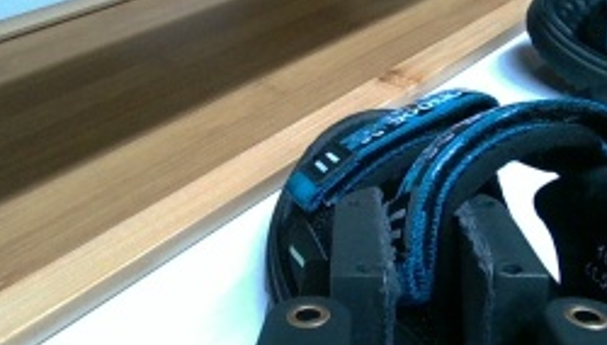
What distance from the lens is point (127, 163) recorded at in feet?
0.762

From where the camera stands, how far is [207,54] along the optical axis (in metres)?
0.303

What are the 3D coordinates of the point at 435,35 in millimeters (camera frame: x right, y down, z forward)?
(79, -81, 307)

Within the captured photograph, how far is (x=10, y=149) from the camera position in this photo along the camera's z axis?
0.245 metres

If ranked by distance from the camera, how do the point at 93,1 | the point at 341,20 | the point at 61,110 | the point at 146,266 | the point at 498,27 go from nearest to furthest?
the point at 146,266
the point at 61,110
the point at 498,27
the point at 341,20
the point at 93,1

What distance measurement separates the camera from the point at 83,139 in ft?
0.812

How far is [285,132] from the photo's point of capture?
23.5 centimetres

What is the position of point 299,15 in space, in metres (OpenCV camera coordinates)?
(-0.001, -0.098, 0.336)

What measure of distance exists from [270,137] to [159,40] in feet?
0.397

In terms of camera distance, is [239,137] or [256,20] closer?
[239,137]

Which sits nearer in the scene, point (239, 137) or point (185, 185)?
point (185, 185)

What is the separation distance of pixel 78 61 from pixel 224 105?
0.318 feet

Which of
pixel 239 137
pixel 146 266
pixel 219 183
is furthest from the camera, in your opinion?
pixel 239 137

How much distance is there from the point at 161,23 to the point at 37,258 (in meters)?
0.187

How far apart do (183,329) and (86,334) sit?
3.1cm

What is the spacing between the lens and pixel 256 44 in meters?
0.309

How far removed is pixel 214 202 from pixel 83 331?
0.062 metres

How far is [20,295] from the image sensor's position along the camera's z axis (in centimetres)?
17.8

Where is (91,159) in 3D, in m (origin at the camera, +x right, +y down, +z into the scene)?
(-0.089, -0.005, 0.236)

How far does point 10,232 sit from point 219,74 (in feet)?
0.412

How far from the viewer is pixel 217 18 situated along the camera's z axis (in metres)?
0.337

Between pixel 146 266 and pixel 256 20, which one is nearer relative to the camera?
pixel 146 266

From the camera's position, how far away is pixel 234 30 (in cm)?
32.4
